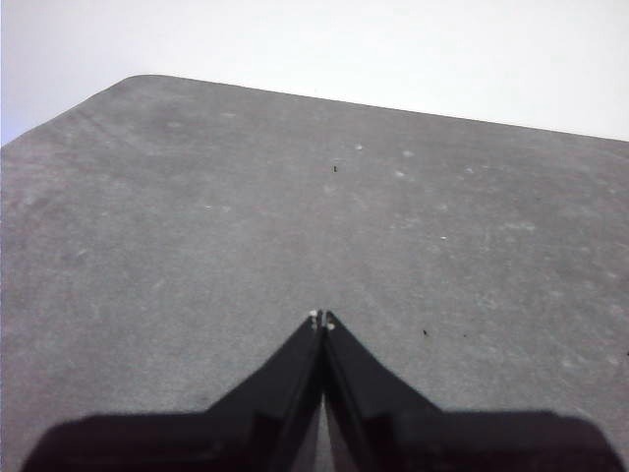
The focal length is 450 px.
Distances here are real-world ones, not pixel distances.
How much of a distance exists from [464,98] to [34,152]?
600 mm

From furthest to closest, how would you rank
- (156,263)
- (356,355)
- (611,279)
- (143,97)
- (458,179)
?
(143,97)
(458,179)
(611,279)
(156,263)
(356,355)

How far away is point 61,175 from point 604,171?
0.665 m

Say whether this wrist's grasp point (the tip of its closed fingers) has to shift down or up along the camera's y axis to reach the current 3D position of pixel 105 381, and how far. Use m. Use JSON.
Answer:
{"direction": "down", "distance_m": 0.052}

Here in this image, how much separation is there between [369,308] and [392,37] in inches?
20.06

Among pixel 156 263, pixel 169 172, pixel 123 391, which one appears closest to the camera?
pixel 123 391

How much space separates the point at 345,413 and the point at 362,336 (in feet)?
0.690

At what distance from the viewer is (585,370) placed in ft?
0.967

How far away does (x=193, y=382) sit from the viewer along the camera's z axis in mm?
250

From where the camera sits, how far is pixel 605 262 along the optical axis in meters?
0.415

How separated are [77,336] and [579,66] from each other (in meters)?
0.753

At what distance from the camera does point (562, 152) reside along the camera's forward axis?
0.661 meters

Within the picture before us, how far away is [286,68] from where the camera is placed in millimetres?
713

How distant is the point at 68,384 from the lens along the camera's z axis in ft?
0.783

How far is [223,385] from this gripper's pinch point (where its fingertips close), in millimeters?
141

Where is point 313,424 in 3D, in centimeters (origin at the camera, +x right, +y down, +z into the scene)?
(-0.2, 4.8, 11.4)

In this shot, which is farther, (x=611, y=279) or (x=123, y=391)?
(x=611, y=279)

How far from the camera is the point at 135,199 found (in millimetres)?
405

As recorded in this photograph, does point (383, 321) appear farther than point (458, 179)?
No

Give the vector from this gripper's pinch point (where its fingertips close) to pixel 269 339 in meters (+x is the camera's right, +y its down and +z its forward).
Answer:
(-0.033, 0.038, 0.150)

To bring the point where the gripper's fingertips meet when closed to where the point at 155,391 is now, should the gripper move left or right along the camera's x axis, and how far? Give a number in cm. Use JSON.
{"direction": "left", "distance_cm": 8.9}

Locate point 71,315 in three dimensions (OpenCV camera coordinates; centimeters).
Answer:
(-15.6, 4.9, 28.0)

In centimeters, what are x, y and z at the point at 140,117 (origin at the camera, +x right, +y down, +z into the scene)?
(-23.2, -15.2, 57.2)

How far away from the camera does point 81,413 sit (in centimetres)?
22.6

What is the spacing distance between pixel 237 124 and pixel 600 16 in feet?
1.790

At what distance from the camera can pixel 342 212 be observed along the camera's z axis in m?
0.430

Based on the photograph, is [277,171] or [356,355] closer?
[356,355]
